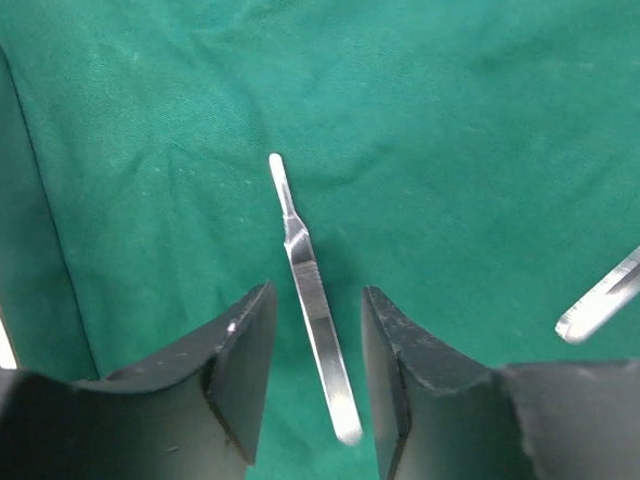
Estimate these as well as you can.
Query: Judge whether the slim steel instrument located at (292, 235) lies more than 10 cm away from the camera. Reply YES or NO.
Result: YES
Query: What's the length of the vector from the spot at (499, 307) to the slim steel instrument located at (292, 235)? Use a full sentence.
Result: The vector from the spot at (499, 307) to the slim steel instrument located at (292, 235) has a length of 8.8 cm.
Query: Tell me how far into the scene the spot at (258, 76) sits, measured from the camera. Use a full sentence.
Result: The picture puts the spot at (258, 76) at a depth of 15.1 cm.
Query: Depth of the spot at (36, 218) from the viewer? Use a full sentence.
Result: Along the camera's viewing axis, the spot at (36, 218) is 15.3 cm out.
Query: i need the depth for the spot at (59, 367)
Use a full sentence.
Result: In camera coordinates, the spot at (59, 367) has a depth of 15.0 cm.
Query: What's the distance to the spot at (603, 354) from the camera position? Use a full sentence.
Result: In camera coordinates, the spot at (603, 354) has a depth of 17.2 cm.
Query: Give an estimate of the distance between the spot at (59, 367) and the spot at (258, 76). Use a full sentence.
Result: A straight line from the spot at (59, 367) to the spot at (258, 76) would be 12.5 cm long.
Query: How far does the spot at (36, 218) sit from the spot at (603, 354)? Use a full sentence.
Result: Taking depth into account, the spot at (603, 354) and the spot at (36, 218) are 22.8 cm apart.
